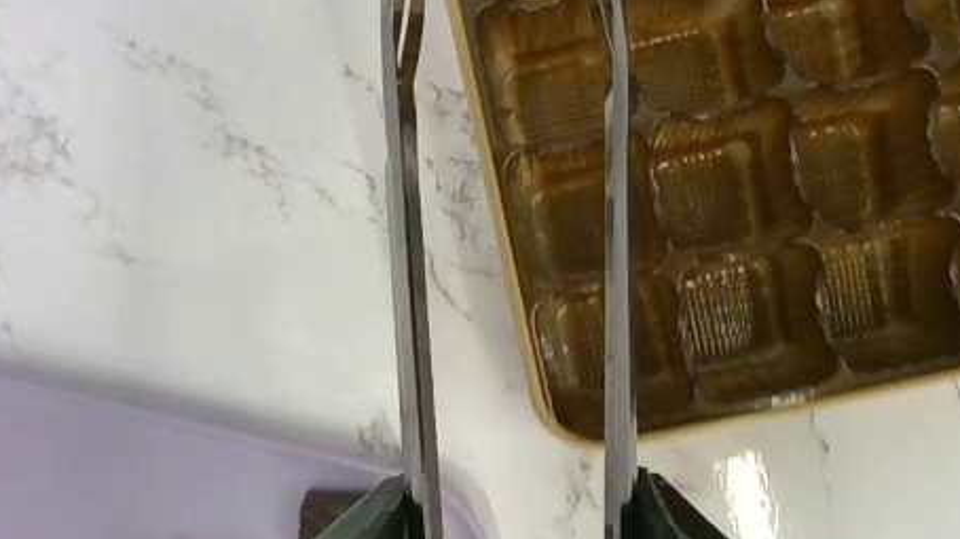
* **fingertips → the lilac board at column 17, row 506:** 23.1 cm
